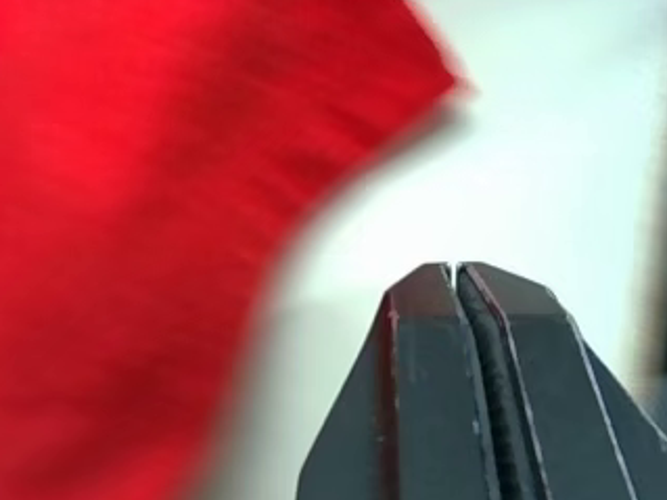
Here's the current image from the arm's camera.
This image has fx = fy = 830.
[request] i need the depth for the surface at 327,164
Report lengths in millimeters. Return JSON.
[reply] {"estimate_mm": 162}
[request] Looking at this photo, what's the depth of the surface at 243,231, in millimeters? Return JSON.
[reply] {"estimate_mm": 142}
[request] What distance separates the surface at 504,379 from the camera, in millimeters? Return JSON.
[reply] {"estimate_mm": 69}
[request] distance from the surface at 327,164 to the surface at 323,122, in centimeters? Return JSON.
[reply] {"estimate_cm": 0.8}
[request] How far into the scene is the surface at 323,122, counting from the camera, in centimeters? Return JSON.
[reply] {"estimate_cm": 16.2}
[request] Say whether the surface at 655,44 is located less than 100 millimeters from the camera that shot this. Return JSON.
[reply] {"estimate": false}
